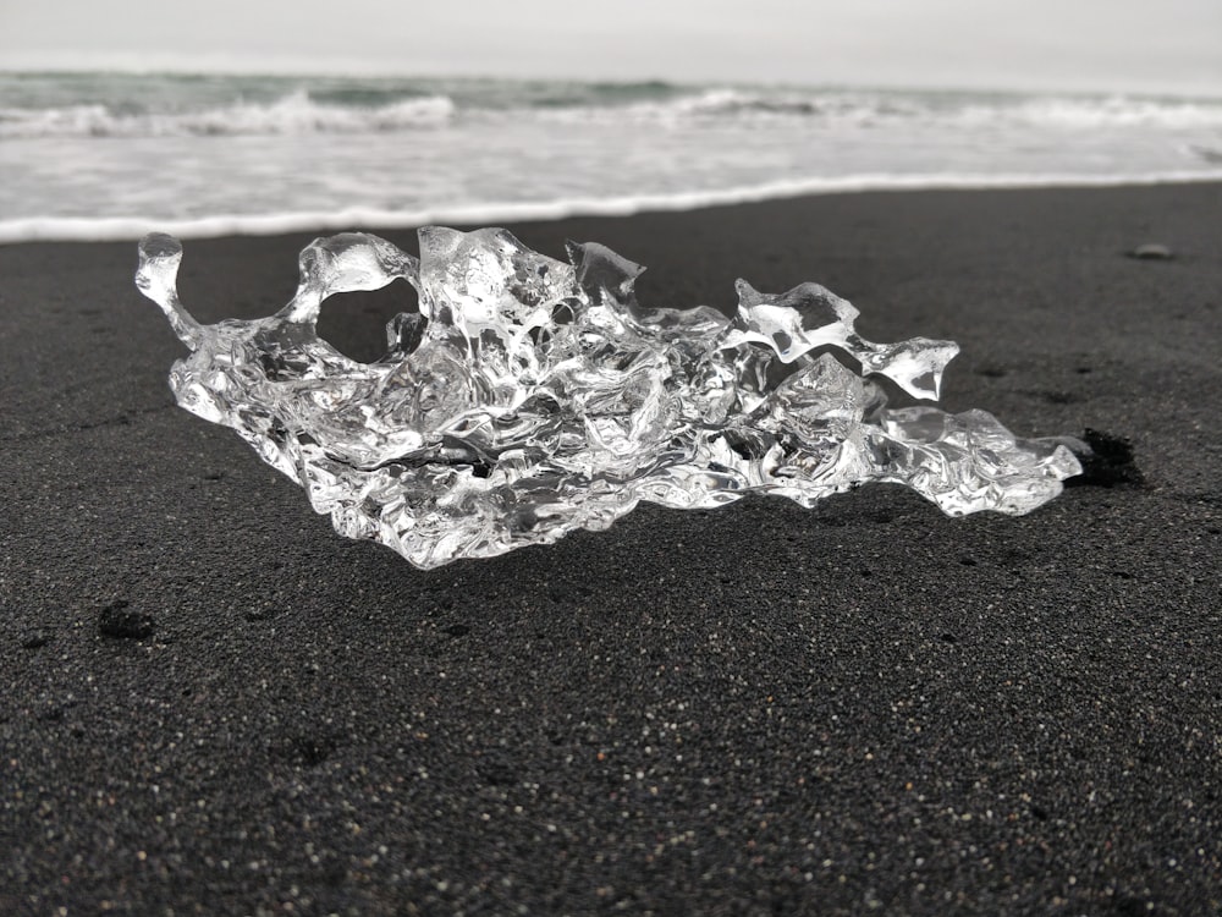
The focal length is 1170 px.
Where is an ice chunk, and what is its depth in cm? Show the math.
Location: (576, 395)
Endpoints: (172, 373), (1074, 461)
Size in the image = sqrt((1074 - 172)^2 + (461 - 373)^2) = 906 px
True size ≈ 29.0 cm
Depth = focal length * true size / size in the image = 1170 * 29.0 / 906 = 37.5 cm
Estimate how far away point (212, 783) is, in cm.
29.0
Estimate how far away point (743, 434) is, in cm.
38.6
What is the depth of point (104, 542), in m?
0.369
